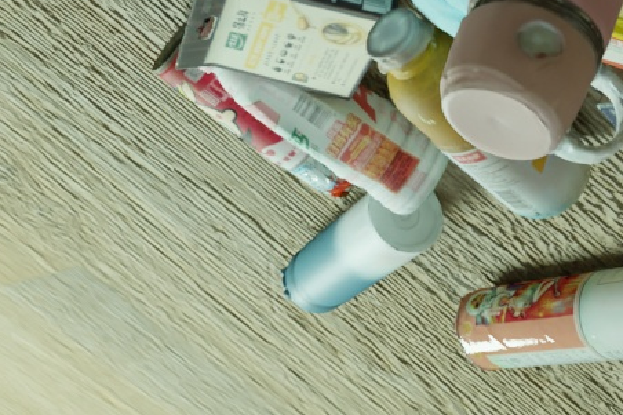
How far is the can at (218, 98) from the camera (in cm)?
95.8
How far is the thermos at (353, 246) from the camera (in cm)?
106.6
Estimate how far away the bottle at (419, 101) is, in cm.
80.7
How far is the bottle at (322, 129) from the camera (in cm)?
91.1
